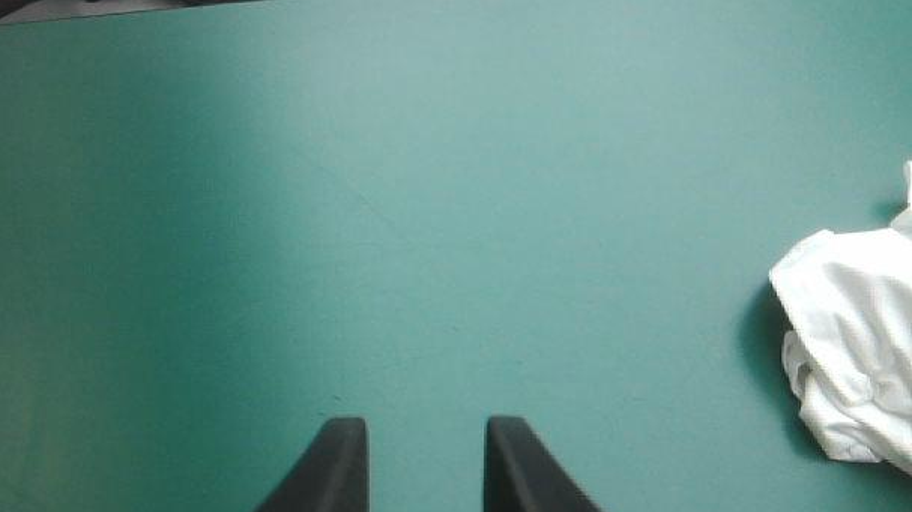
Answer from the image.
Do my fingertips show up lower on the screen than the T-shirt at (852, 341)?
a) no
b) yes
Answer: b
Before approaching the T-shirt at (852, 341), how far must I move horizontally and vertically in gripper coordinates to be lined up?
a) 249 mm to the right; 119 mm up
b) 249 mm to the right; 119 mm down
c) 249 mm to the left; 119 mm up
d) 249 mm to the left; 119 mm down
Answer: b
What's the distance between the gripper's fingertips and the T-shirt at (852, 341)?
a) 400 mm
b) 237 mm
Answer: a
